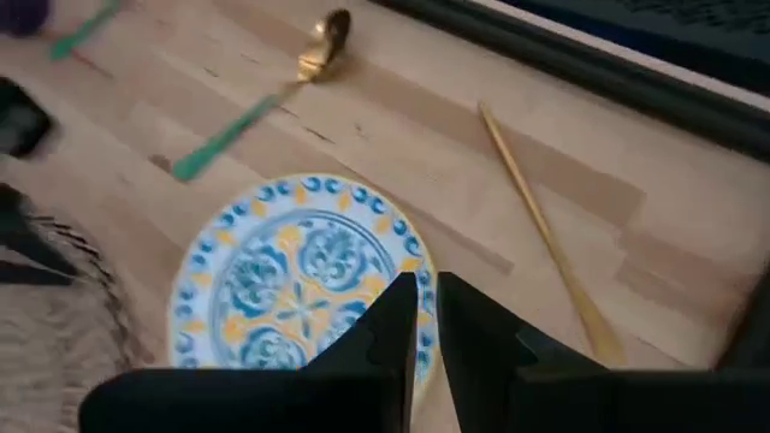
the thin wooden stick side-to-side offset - 125 millimetres right
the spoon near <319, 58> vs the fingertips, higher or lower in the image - higher
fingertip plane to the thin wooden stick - 105 millimetres
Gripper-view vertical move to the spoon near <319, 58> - up
